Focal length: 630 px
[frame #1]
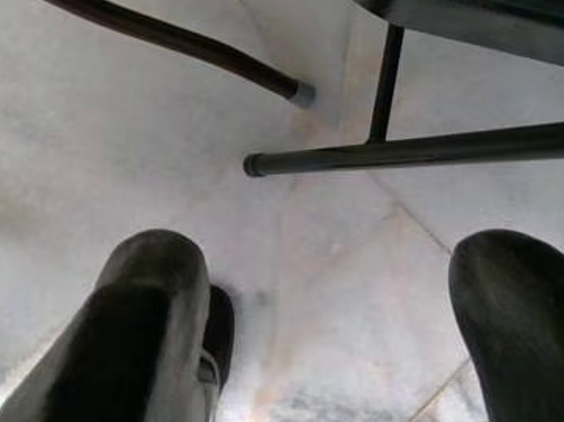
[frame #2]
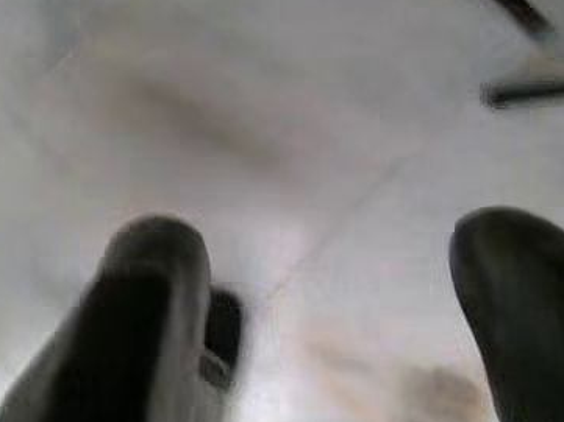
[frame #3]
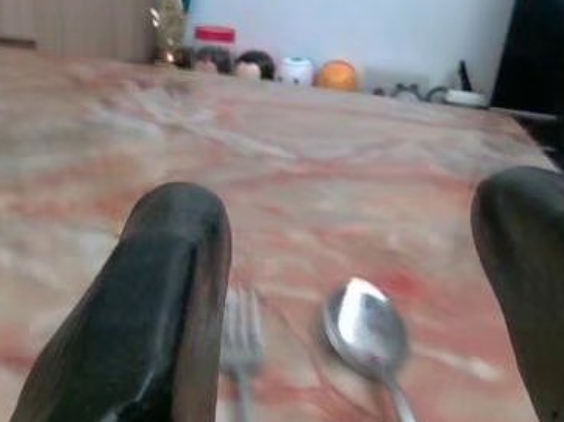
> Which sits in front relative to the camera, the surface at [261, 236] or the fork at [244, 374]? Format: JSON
{"estimate": "fork at [244, 374]"}
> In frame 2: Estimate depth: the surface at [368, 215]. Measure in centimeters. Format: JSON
{"estimate_cm": 65.1}
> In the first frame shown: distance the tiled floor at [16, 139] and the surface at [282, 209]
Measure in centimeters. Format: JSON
{"estimate_cm": 28.0}
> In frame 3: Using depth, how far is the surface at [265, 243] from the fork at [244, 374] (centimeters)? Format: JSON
{"estimate_cm": 14.6}
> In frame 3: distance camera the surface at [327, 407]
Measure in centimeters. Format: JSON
{"estimate_cm": 27.4}
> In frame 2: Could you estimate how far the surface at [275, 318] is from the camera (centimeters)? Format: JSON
{"estimate_cm": 64.2}
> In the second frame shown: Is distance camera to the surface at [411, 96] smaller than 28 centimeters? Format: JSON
{"estimate": false}
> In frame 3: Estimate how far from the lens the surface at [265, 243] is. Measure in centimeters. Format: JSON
{"estimate_cm": 42.3}
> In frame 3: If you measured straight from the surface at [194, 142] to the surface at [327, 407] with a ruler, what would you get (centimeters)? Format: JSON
{"estimate_cm": 39.9}
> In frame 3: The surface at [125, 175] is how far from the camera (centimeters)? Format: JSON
{"estimate_cm": 51.8}
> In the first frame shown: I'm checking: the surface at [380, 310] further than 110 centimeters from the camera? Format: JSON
{"estimate": false}
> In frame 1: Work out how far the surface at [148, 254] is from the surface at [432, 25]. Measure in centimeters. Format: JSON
{"estimate_cm": 16.4}
